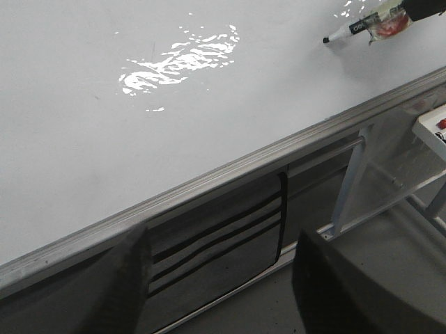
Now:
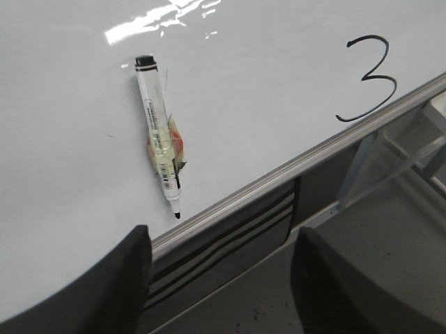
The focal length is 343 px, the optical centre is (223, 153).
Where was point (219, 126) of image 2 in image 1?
[200, 102]
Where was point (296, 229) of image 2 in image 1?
[287, 250]
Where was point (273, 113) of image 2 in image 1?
[253, 96]
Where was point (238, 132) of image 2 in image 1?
[218, 110]
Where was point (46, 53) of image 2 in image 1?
[45, 14]
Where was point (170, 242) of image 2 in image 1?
[145, 212]
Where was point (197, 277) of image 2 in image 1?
[179, 280]
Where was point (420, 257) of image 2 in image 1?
[424, 302]
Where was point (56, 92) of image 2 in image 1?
[51, 49]
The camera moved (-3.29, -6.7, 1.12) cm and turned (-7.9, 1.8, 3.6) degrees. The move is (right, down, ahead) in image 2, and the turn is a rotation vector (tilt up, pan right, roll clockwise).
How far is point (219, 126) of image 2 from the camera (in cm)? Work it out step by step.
Match in image 1: (200, 102)
Lens distortion: small
Corrected for the turn = (200, 102) rotated by (7.9, -1.8, -3.6) degrees = (183, 54)
Shift in y = 54 − 126 = -72 px
Pixels from centre = 54 − 153 = -99 px
Depth = (focal length × move down − pixels from centre × move ahead) ÷ shift = (343 × (-6.7) − (-99) × 1.12) ÷ (-72) = (-2298.1 − (-110.88)) ÷ (-72) = -2187.22 ÷ (-72) = 30.4 cm
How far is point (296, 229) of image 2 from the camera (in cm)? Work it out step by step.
Match in image 1: (287, 250)
Lens distortion: small
Corrected for the turn = (287, 250) rotated by (7.9, -1.8, -3.6) degrees = (279, 196)
Shift in y = 196 − 229 = -33 px
Pixels from centre = 196 − 153 = 43 px
Depth = (focal length × move down − pixels from centre × move ahead) ÷ shift = (343 × (-6.7) − 43 × 1.12) ÷ (-33) = (-2298.1 − 48.16) ÷ (-33) = -2346.26 ÷ (-33) = 71.1 cm
